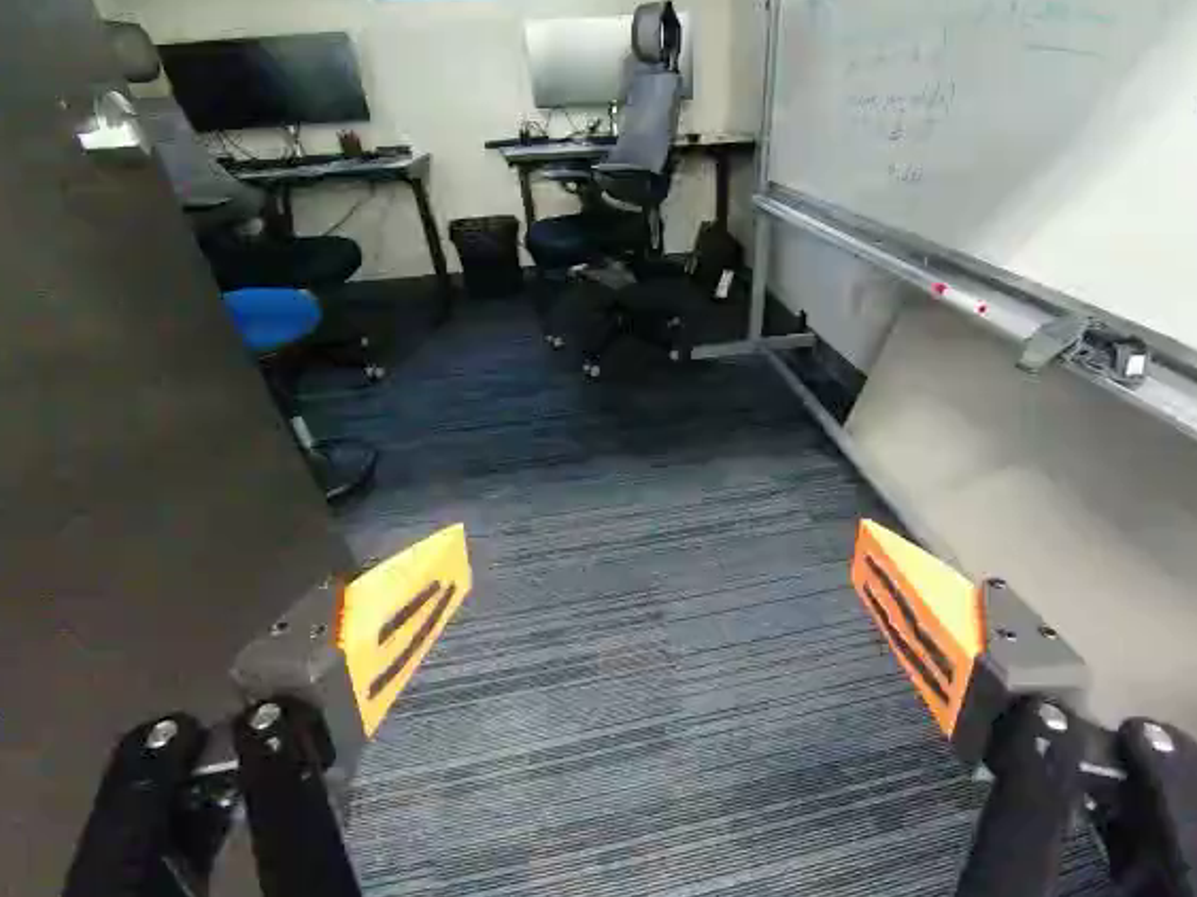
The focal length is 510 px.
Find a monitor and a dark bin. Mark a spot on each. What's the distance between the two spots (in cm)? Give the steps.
Monitor: pixel (300, 77), depth: about 230.1 cm
Dark bin: pixel (485, 241), depth: about 277.1 cm
Gap in the image plane: about 92.2 cm
Depth gap = 277.1 - 230.1 = 47.0 cm
Straight-line distance = sqrt(gap in the image plane^2 + depth gap^2) = sqrt(92.2^2 + 47.0^2) = 103.5 cm
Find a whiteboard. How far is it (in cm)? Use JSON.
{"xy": [1051, 83], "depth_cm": 72.9}
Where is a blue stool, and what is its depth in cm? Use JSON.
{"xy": [277, 317], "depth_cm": 123.5}
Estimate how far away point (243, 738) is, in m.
0.100
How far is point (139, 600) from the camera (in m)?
0.490
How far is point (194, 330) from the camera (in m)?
0.685
